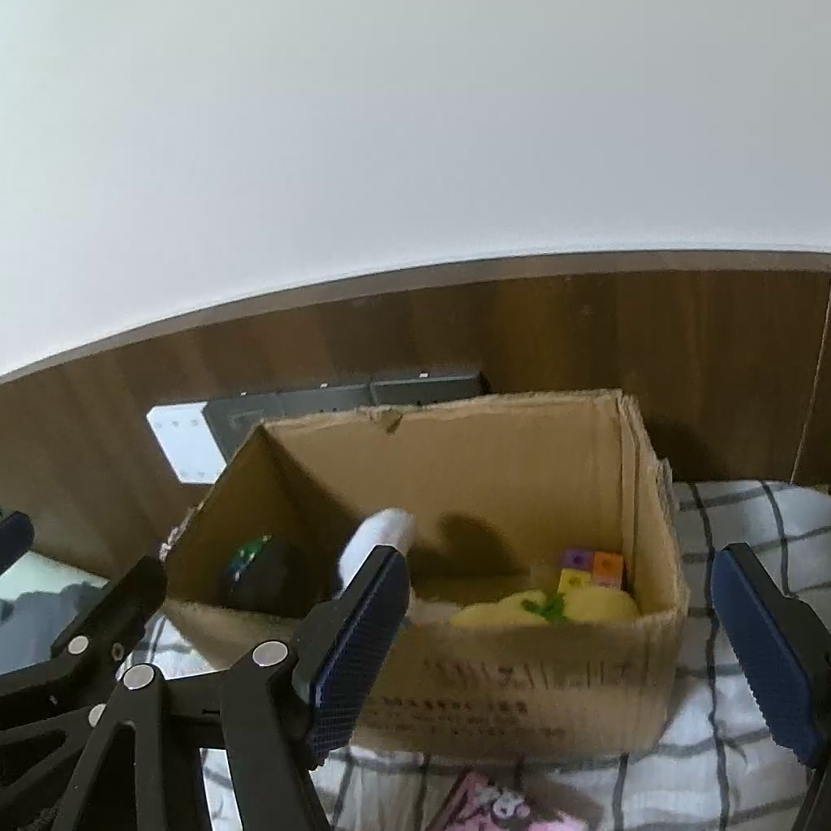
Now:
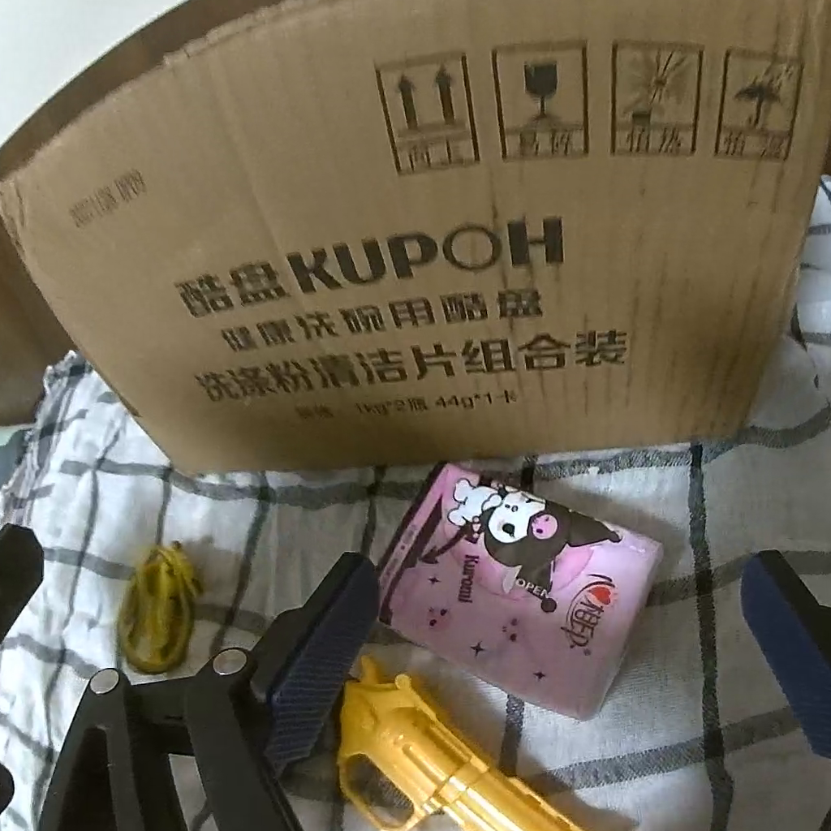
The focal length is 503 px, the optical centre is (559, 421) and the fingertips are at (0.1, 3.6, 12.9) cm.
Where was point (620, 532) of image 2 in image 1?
[563, 816]
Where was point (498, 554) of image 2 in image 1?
[497, 822]
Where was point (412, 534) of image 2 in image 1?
[451, 808]
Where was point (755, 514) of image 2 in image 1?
[656, 797]
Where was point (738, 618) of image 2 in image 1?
out of view
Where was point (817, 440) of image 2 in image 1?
[703, 755]
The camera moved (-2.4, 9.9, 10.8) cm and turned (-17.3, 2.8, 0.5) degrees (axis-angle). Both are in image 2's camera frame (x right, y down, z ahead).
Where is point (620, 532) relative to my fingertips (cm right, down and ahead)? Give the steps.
Match in image 1: (563, 816)
Lens distortion: too large to triangulate
Depth by eye ≈ 13.4 cm
Right of the camera = (x − centre x) × depth / focal length = (620 − 559) × 13.4 / 503 = 1.6 cm
Down from the camera = (y − centre y) × depth / focal length = (532 − 421) × 13.4 / 503 = 3.0 cm
Offset = (right, down, depth) − fingertips = (1.6, 3.0, 13.4) − (0.1, 3.6, 12.9) = (1.5, -0.6, 0.5) cm
Between the fingers? maybe
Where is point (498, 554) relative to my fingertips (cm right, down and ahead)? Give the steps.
Match in image 1: (497, 822)
Lens distortion: too large to triangulate
Depth by eye ≈ 13.2 cm
Right of the camera = (x − centre x) × depth / focal length = (498 − 559) × 13.2 / 503 = -1.6 cm
Down from the camera = (y − centre y) × depth / focal length = (554 − 421) × 13.2 / 503 = 3.5 cm
Offset = (right, down, depth) − fingertips = (-1.6, 3.5, 13.2) − (0.1, 3.6, 12.9) = (-1.7, -0.1, 0.3) cm
Between the fingers? yes
